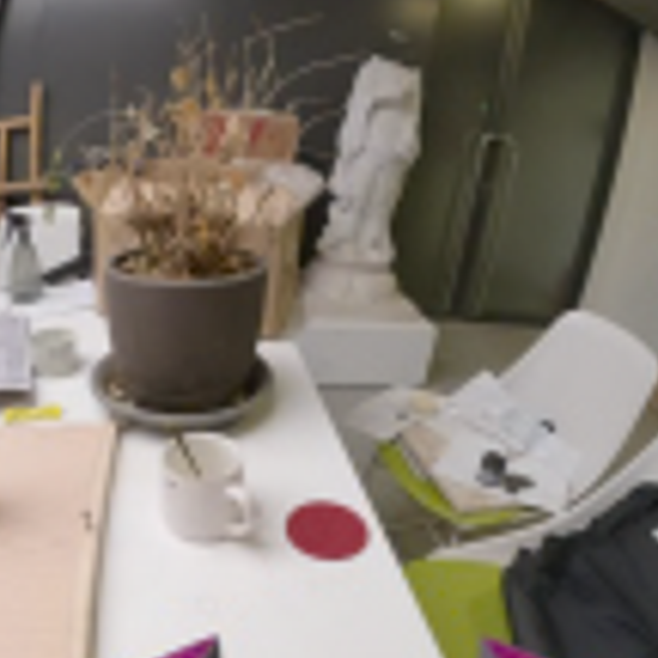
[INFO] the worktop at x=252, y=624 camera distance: 416 mm
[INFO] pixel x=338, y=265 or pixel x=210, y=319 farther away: pixel x=338, y=265
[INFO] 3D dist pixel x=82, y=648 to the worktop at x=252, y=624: 156 mm
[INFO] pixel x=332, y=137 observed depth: 2875 mm
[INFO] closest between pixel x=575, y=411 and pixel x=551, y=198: pixel x=575, y=411
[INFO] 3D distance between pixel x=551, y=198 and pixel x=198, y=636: 3800 mm
